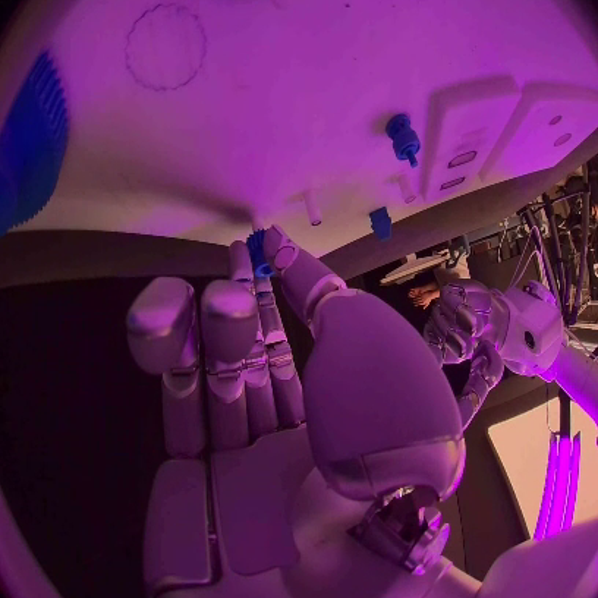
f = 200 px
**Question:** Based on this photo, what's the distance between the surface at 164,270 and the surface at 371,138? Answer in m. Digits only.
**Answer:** 0.195

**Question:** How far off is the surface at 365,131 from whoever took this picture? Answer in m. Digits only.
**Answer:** 0.083

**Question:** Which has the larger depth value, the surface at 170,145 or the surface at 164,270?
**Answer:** surface at 164,270

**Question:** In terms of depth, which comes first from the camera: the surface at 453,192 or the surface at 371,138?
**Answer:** surface at 371,138

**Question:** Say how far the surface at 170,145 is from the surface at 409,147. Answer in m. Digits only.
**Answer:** 0.106

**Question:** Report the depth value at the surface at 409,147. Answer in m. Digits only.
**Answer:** 0.077

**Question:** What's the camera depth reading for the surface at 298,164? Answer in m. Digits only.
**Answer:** 0.098

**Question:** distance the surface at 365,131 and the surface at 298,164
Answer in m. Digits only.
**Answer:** 0.038

